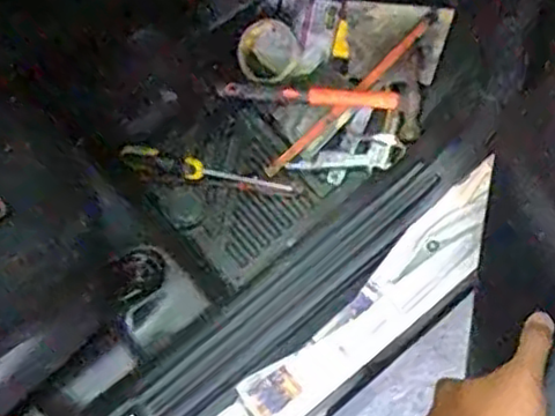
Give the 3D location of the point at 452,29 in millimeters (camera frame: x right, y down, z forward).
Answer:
(235, -236, 1032)

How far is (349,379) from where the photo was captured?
37.94 inches

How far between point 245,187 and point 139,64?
0.210m

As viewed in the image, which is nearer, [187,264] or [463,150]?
[463,150]

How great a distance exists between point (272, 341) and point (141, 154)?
1.058ft

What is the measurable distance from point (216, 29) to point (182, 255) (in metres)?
0.318

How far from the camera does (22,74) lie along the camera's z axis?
942 mm

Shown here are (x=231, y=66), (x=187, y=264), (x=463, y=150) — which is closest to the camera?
(x=463, y=150)

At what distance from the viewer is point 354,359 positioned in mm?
962

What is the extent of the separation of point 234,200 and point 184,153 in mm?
95

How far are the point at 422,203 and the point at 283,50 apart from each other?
32.1 centimetres

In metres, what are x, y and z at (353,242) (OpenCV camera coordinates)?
(0.096, 0.043, 0.959)

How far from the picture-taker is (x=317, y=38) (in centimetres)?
110.7

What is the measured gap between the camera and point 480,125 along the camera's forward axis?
0.914m

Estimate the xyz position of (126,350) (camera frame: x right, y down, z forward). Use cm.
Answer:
(-18.1, 17.5, 94.7)

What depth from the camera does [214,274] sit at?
104.0cm

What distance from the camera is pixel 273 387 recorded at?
94.3 cm

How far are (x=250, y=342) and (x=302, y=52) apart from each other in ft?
1.385

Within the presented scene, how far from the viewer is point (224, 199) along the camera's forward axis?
3.524 ft

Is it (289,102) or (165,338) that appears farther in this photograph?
(289,102)

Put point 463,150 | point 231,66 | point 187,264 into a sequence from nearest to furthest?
point 463,150, point 187,264, point 231,66

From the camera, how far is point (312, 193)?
1067 millimetres

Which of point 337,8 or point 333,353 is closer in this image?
point 333,353
